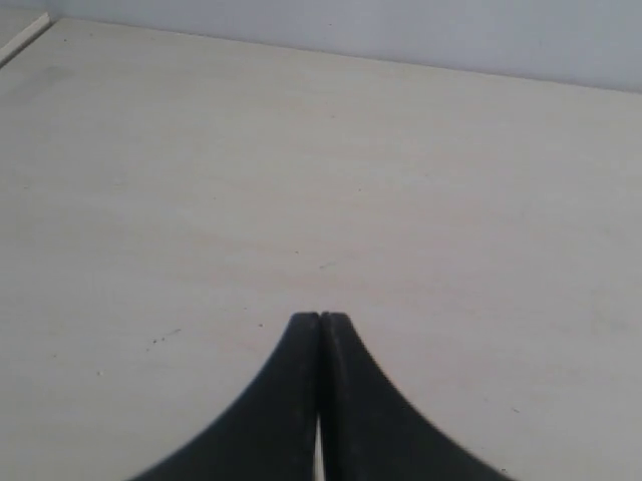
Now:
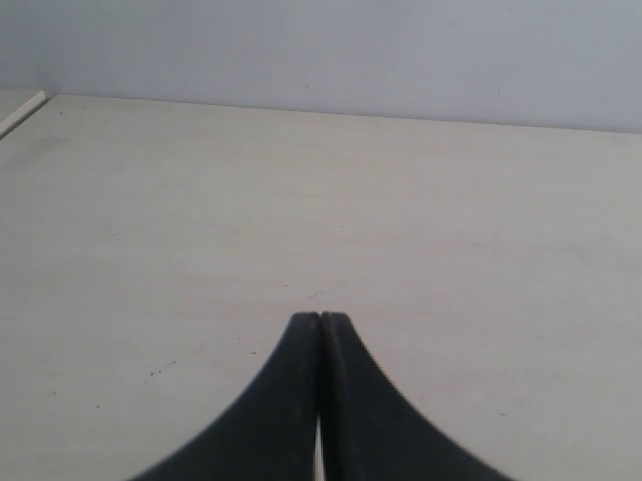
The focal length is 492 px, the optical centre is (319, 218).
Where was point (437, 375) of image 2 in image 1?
[450, 362]
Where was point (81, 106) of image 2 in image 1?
[87, 33]
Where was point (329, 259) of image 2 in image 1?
[344, 225]
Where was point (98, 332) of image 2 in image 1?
[100, 292]
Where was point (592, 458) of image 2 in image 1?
[603, 463]
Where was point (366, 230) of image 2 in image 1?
[385, 196]
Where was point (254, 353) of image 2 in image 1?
[260, 326]
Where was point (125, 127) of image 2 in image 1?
[133, 60]
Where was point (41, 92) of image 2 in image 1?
[45, 14]
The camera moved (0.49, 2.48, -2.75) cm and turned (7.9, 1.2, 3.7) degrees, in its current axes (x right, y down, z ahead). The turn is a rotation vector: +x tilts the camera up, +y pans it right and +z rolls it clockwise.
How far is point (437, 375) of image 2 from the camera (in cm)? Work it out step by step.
Match in image 1: (450, 362)
Lens distortion: small
With the camera's turn undone = (450, 362) rotated by (-7.9, -1.2, -3.7) degrees = (457, 429)
Disparity in y = 429 - 375 = 54 px
Pixels from centre = 429 - 218 = 211 px
Depth = (focal length · move down - pixels from centre · move ahead) / disparity = (492 · 2.48 - 211 · (-2.75)) / 54 = (1220.16 - (-580.25)) / 54 = 1800.41 / 54 = 33.3 cm
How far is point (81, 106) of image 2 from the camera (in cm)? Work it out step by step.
Match in image 1: (87, 33)
Lens distortion: small
With the camera's turn undone = (87, 33) rotated by (-7.9, -1.2, -3.7) degrees = (75, 121)
Disparity in y = 121 - 106 = 15 px
Pixels from centre = 121 - 218 = -97 px
Depth = (focal length · move down - pixels from centre · move ahead) / disparity = (492 · 2.48 - (-97) · (-2.75)) / 15 = (1220.16 - 266.75) / 15 = 953.41 / 15 = 63.6 cm
